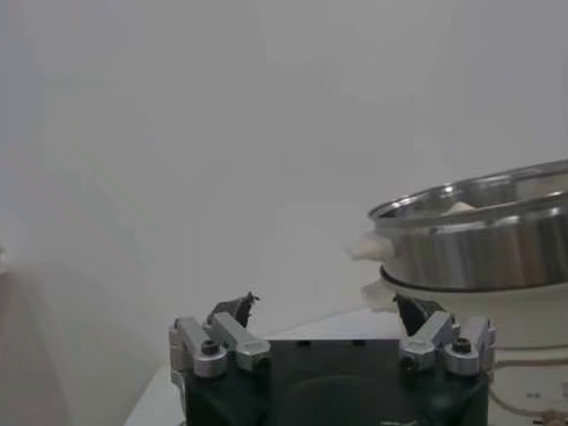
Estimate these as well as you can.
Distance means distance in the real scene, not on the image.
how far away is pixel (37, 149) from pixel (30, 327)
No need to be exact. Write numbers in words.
three hundred eighteen millimetres

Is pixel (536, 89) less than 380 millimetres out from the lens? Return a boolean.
false

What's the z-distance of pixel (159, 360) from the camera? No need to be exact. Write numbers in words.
seven hundred thirty-four millimetres

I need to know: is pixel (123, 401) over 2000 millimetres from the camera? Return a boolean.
false

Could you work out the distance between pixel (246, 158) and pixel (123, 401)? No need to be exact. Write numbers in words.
five hundred nineteen millimetres

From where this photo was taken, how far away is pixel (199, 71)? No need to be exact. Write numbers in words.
six hundred eighty-one millimetres

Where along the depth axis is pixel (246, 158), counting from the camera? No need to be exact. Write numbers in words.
seven hundred five millimetres

